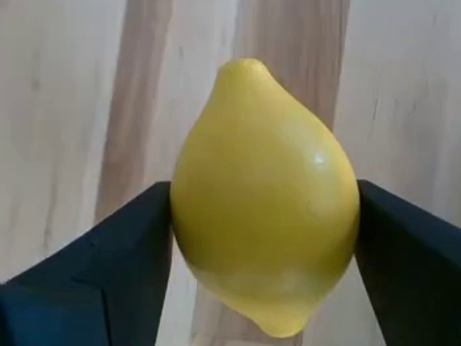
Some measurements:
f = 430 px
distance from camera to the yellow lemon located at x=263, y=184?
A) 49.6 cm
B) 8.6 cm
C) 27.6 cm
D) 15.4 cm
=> B
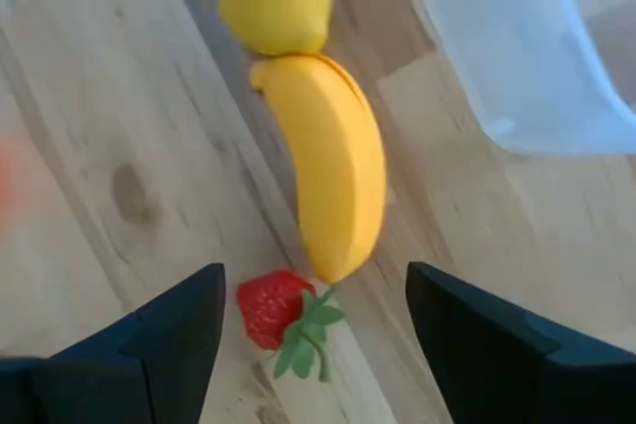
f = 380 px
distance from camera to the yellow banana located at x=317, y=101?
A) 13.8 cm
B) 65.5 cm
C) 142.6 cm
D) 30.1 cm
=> A
